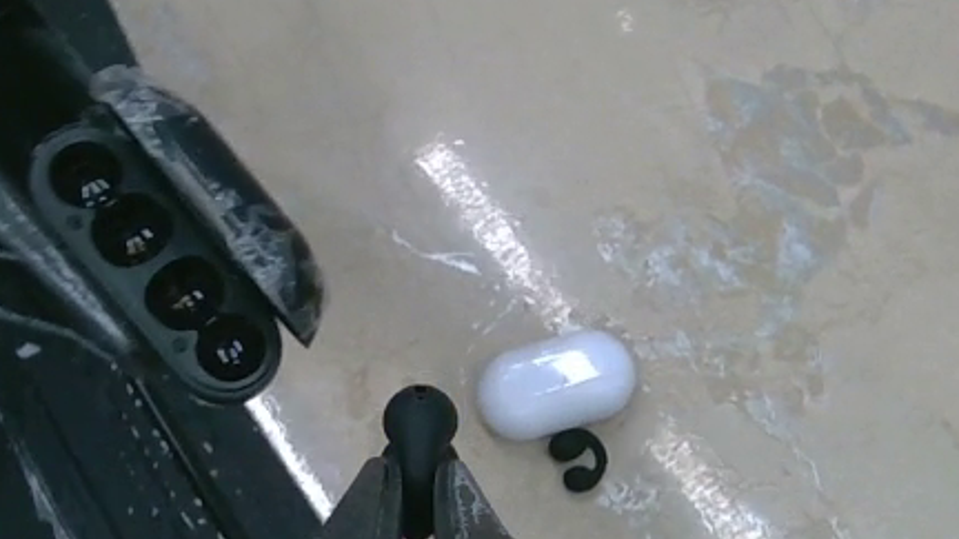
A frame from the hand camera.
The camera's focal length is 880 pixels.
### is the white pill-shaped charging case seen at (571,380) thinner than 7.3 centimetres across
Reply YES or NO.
YES

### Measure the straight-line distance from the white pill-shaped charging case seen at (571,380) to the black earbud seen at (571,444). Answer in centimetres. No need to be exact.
Around 3 centimetres.

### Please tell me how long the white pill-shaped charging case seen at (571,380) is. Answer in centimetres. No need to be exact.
Roughly 7 centimetres at its longest.

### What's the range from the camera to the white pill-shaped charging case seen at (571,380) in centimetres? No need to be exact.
Roughly 36 centimetres.

